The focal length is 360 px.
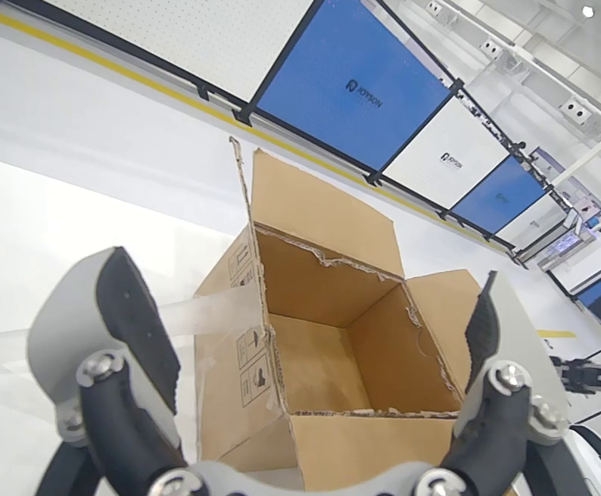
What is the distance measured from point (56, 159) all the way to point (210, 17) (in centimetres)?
129.2

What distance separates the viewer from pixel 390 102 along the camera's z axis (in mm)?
2888

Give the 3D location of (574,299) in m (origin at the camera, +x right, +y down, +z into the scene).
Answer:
(4.265, 0.800, 5.381)

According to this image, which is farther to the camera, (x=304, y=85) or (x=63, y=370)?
(x=304, y=85)

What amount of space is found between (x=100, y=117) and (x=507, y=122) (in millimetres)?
5942

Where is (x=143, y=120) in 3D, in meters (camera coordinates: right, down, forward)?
(-0.818, -0.668, 1.896)

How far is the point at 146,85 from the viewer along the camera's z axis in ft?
6.970

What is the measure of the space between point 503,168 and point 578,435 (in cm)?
282.5

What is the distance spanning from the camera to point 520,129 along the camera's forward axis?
5.592 m

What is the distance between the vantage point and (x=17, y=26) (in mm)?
1754

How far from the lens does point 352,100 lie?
278.2 cm

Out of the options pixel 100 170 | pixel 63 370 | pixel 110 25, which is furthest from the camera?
pixel 110 25

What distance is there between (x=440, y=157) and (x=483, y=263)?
4.546ft

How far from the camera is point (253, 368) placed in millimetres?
343

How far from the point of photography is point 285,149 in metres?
2.728

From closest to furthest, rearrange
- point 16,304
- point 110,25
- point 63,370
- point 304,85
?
point 63,370 → point 16,304 → point 110,25 → point 304,85

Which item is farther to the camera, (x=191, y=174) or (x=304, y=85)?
(x=304, y=85)

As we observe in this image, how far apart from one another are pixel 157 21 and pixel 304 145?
136.0cm

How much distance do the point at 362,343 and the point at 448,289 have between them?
0.173m

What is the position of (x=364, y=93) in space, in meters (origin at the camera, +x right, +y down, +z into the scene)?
(0.489, -1.177, 2.759)

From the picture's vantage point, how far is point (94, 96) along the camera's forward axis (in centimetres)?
176.8

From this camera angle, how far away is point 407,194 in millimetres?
3850

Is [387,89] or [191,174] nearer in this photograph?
[191,174]
